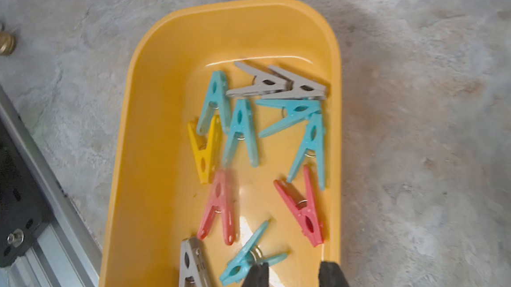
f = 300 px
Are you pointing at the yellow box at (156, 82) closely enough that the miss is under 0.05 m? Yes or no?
No.
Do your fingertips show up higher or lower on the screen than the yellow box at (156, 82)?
In the 2D image, the fingertips appear lower than the yellow box at (156, 82).
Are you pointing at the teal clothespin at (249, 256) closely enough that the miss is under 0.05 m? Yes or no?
No.
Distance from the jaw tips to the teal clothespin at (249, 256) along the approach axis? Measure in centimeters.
Estimated 9.8 cm.
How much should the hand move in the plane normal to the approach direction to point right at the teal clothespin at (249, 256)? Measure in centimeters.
It's 3.6 cm to the left and 11.7 cm down in the gripper's frame.
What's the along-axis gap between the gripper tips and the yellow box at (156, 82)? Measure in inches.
Still 6.6 in.
